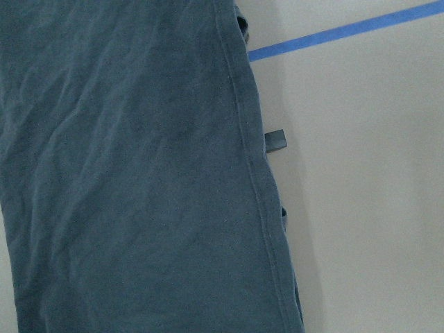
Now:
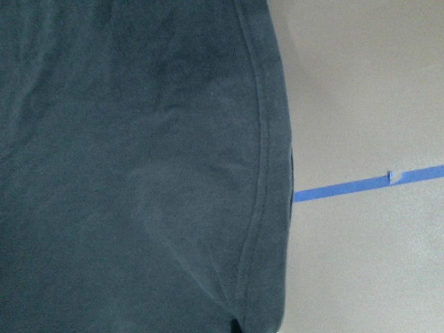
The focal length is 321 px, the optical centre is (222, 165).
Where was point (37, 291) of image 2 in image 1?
out of view
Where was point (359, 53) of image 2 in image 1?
out of view
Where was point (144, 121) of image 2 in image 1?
out of view
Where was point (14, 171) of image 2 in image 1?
out of view
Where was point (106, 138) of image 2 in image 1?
out of view
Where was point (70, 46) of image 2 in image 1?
[174, 288]
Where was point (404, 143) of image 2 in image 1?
out of view
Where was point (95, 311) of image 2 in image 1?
out of view
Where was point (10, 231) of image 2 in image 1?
out of view
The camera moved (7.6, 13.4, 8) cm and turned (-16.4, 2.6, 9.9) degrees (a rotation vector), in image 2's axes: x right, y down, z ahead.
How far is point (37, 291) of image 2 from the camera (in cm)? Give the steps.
Same point in image 1: out of view, so can't triangulate
Depth ≈ 31.0 cm
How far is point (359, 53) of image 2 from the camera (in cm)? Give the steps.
Same point in image 1: out of view, so can't triangulate
Depth ≈ 22.9 cm
